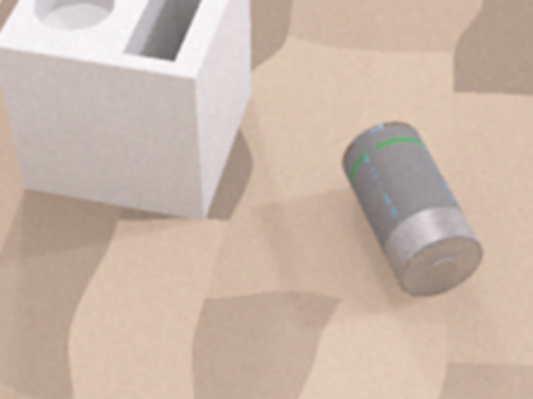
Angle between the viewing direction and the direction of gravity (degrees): 42°
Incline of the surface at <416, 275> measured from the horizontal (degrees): 90°
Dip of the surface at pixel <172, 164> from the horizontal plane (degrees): 90°
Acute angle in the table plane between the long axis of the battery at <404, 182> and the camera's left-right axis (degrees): 73°
